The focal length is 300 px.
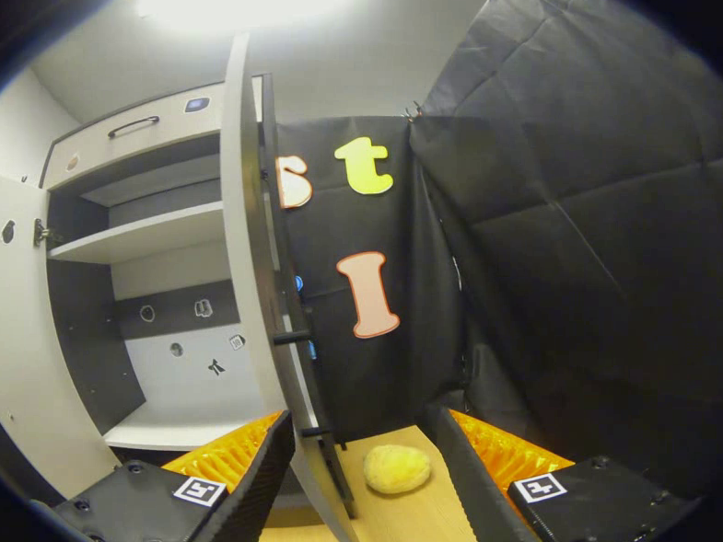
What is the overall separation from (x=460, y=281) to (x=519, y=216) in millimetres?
471

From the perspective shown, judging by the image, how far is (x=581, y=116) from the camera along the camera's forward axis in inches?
12.37

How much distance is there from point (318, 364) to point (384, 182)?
0.753m

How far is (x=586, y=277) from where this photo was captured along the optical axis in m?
0.409

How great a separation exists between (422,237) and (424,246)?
0.035 metres

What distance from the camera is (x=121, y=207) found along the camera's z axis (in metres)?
0.480

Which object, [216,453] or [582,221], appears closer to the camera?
[216,453]

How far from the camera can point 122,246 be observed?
1.252 feet

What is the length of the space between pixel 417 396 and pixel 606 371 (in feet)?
2.344

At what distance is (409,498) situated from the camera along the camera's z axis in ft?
1.670

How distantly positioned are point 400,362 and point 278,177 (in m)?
0.792

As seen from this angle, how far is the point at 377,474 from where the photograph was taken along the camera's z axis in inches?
21.22

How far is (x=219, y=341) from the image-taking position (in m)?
0.610

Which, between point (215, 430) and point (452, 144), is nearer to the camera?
point (215, 430)

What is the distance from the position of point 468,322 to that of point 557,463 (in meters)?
0.983

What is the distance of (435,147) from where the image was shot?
927 millimetres

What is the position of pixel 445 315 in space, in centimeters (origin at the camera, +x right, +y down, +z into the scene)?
(29.1, 17.2, 98.6)

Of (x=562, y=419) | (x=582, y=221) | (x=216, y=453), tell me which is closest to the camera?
(x=216, y=453)

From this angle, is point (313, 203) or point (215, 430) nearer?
point (215, 430)

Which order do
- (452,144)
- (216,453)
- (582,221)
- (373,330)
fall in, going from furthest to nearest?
(373,330)
(452,144)
(582,221)
(216,453)

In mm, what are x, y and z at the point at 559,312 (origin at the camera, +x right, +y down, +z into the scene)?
(408, 89, 507)

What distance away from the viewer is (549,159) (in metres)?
0.431

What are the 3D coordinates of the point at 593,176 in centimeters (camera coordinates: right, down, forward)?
(36.2, -17.9, 33.8)
